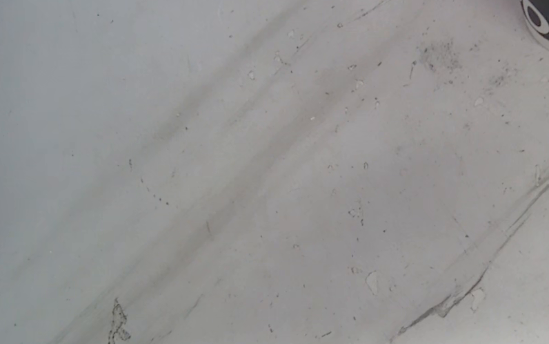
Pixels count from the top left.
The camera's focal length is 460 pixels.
the surface at 545,311 observed depth: 7.8 inches
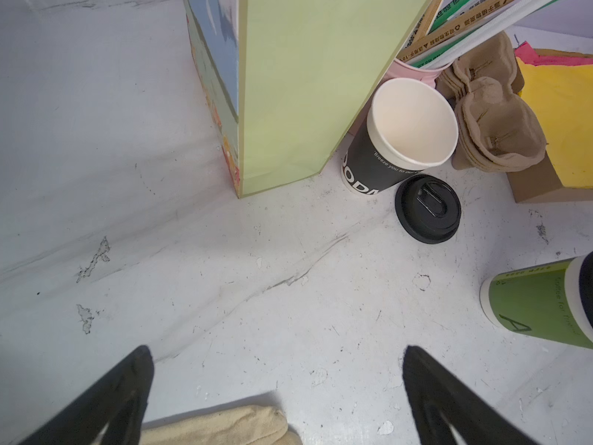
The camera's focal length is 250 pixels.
the surface at 336,284 observed depth: 11.7 inches
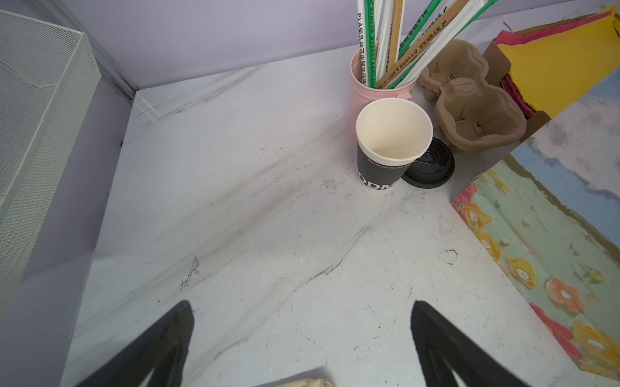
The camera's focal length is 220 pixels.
the surface at 359,206 observed depth: 13.5 inches
